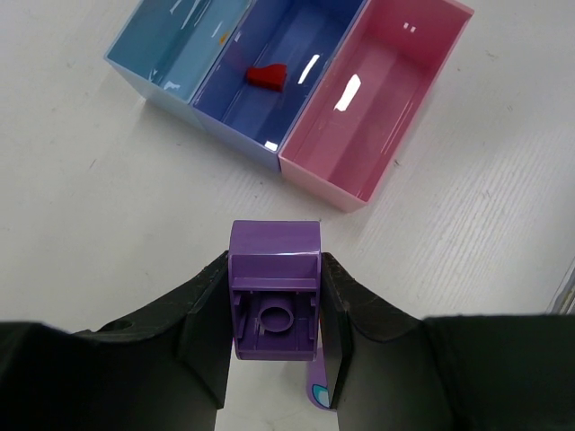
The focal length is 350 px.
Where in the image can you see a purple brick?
(276,245)

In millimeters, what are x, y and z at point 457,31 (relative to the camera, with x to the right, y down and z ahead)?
(127, -144, 264)

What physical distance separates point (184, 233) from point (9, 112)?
0.202 meters

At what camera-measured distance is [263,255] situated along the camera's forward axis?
4.76 inches

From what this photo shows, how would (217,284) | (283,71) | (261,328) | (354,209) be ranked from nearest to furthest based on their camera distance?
1. (217,284)
2. (261,328)
3. (354,209)
4. (283,71)

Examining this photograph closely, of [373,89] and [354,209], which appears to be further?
[373,89]

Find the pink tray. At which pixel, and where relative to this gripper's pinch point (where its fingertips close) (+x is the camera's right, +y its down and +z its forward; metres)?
(360, 117), offset (0.070, -0.111, 0.171)

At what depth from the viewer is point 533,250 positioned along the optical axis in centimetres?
31.4

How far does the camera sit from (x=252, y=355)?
135mm

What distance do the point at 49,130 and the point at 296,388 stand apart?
325 mm

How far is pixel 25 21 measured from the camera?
1.088ft

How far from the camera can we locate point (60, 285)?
0.312 metres

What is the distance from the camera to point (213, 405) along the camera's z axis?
10.0cm

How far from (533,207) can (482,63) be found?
0.143 meters

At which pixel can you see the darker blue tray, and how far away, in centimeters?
(269,99), 32.1 centimeters

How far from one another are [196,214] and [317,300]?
21.5 centimetres

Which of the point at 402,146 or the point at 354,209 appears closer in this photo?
the point at 354,209

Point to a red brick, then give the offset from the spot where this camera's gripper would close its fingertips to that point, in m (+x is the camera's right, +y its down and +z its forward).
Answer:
(266, 76), offset (-0.015, -0.143, 0.158)

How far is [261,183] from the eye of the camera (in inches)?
12.57

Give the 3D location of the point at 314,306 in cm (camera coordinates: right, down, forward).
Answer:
(0.9, 3.2, 12.9)

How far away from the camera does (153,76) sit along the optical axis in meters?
0.315
